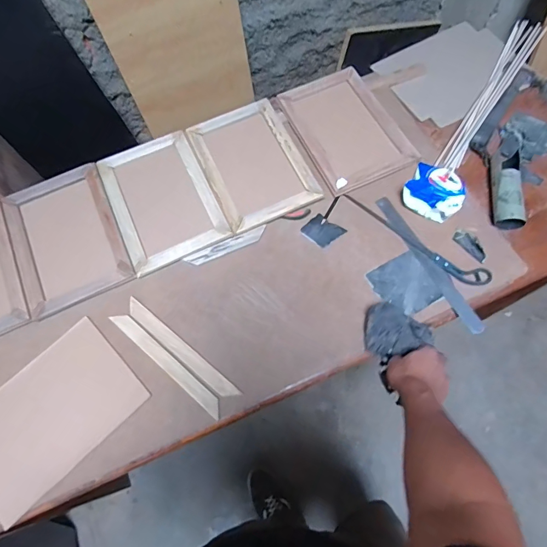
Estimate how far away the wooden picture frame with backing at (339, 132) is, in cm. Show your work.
Opposite edges: (318, 79), (378, 179)
True size: about 26.2 cm
Apparent size = sqrt((378 - 318)^2 + (179 - 79)^2) = 117 px
Focal length: about 390 px
Distance = focal length * true size / apparent size = 390 * 26.2 / 117 = 87.3 cm
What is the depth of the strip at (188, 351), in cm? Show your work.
Opposite edges: (129, 304), (232, 395)
True size: about 25.5 cm
Apparent size = sqrt((232 - 129)^2 + (395 - 304)^2) = 137 px
Distance = focal length * true size / apparent size = 390 * 25.5 / 137 = 72.6 cm
